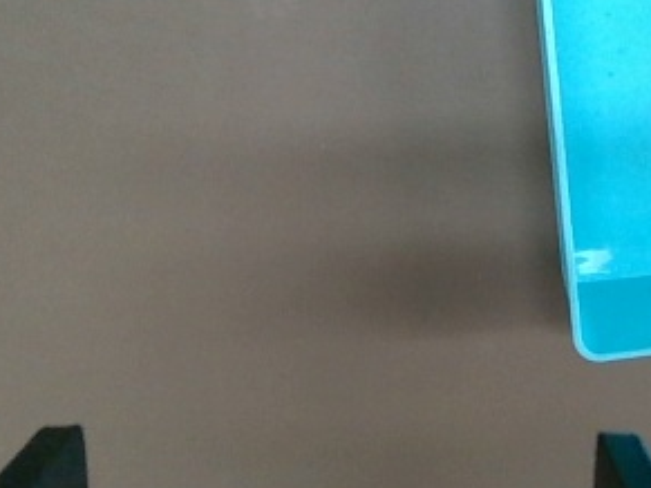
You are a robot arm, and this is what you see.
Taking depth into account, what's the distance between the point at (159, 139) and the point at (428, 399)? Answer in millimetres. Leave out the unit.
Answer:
252
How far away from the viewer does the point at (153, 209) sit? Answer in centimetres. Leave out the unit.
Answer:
58.8
